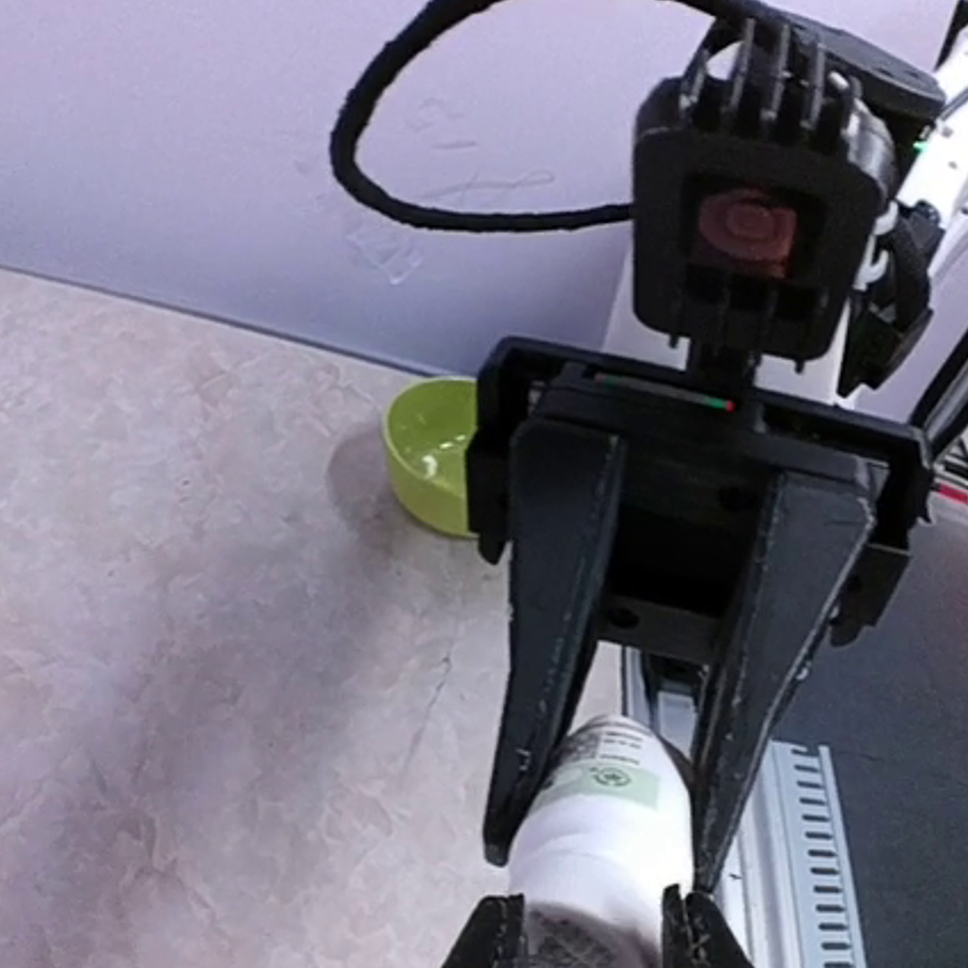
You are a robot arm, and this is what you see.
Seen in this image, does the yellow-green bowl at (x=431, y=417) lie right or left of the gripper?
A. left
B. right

A

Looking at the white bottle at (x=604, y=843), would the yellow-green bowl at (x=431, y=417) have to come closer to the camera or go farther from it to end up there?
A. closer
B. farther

A

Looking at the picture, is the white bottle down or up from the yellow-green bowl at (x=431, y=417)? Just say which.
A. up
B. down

B

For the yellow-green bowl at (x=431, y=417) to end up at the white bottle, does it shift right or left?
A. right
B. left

A

